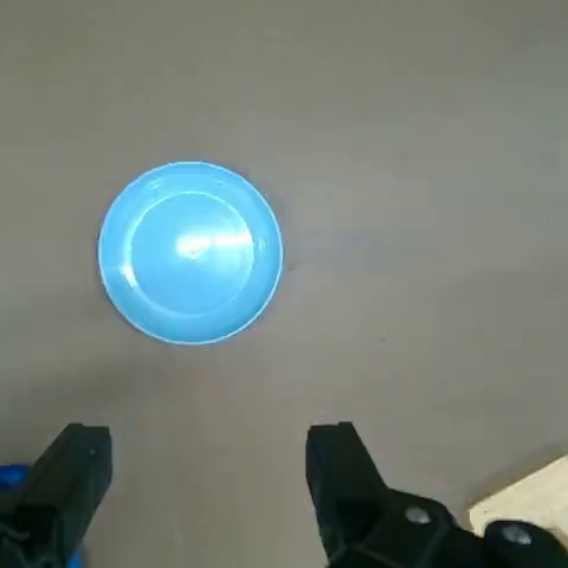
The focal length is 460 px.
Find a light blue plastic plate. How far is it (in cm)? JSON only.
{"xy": [192, 241], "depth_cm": 51.2}
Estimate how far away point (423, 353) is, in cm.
55.3
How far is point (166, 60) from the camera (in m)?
0.501
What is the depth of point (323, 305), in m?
0.537
